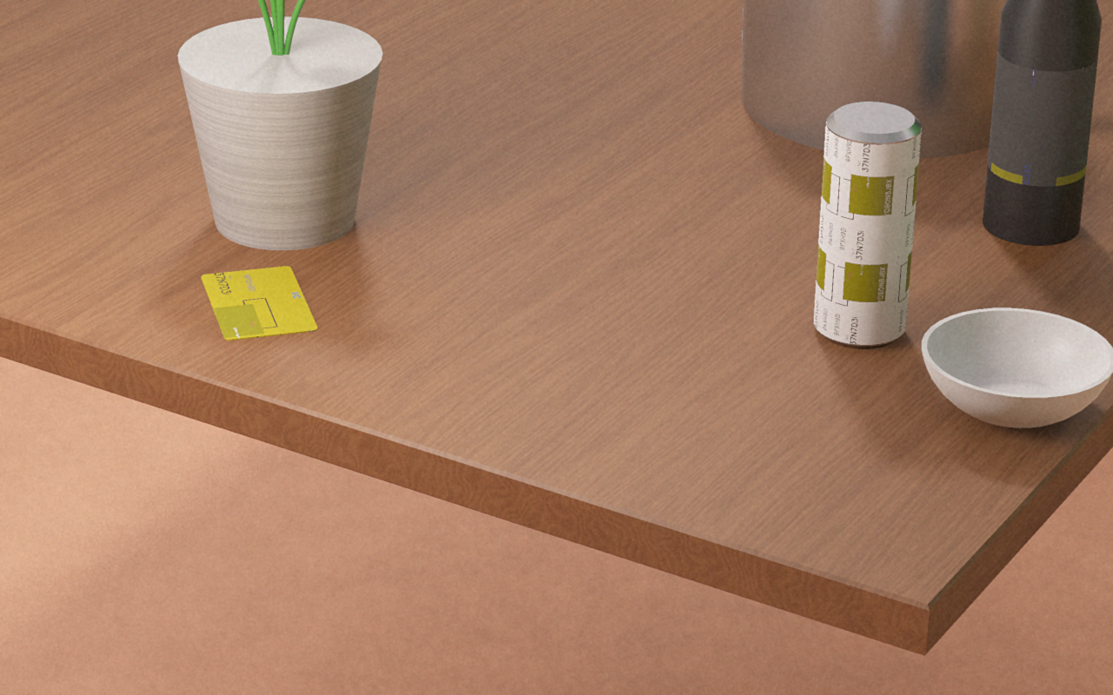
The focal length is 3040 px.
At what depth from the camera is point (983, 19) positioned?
1937 millimetres

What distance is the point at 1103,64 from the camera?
2.121 m

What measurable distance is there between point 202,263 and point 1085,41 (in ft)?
1.779

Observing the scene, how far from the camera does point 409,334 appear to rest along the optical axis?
68.48 inches

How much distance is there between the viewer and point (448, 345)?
5.672 ft

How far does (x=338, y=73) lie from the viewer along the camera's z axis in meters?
1.797

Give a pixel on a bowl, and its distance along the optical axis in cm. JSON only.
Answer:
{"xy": [1016, 365], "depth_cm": 170.0}

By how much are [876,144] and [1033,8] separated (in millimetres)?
188

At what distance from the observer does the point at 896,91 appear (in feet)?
6.390

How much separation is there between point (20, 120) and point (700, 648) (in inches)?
33.23

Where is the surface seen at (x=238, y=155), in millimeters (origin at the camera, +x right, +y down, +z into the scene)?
(-188, -114, 1799)

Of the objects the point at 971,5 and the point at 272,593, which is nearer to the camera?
the point at 971,5

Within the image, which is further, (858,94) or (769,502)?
(858,94)

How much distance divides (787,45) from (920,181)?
0.125 metres

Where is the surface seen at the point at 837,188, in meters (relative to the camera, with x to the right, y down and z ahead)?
(0.157, -0.088, 1.691)

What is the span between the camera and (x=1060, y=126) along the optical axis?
71.73 inches

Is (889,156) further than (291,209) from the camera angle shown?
No

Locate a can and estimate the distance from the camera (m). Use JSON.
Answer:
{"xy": [866, 224], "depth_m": 1.692}

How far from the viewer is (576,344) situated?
1.732m
